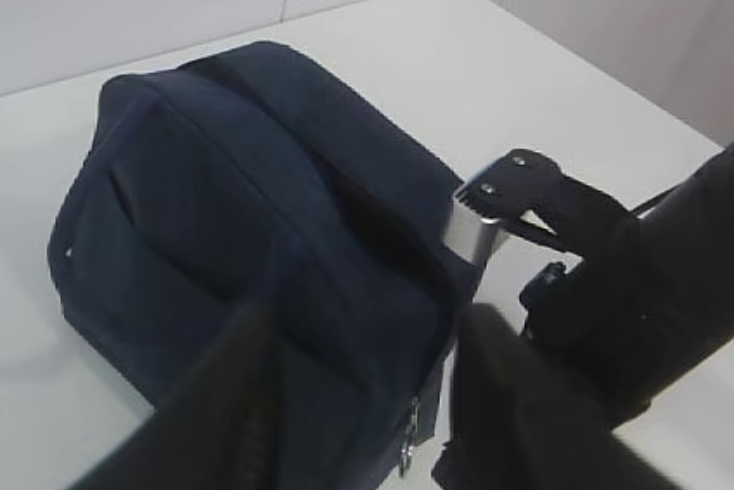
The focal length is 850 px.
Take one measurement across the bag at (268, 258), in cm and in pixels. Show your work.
Actual size ≈ 20.6 cm
Endpoints: (138, 388), (398, 130)
Size in pixels = √((398 - 138)² + (388 - 130)²) = 366 px
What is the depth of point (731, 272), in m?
0.363
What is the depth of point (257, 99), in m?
0.448
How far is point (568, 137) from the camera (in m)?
0.815
